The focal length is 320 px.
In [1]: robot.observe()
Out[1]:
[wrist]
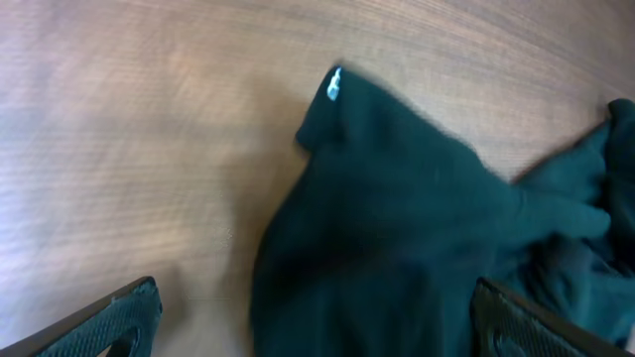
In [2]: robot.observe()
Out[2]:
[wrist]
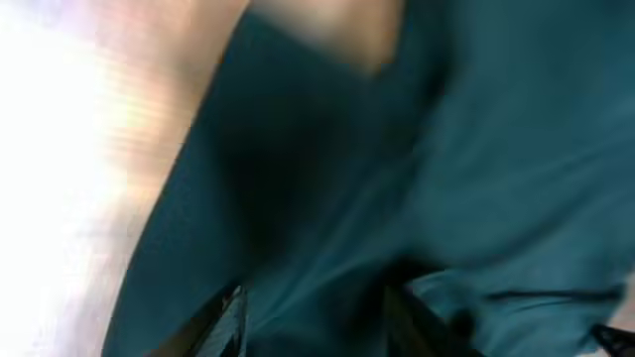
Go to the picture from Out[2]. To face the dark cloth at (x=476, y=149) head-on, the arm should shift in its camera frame up.
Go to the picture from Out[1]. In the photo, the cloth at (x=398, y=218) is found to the right of the gripper.
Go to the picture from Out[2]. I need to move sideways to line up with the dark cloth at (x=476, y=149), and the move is 7.8 centimetres right.
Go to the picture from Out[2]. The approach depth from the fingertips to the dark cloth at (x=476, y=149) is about 7.7 centimetres.
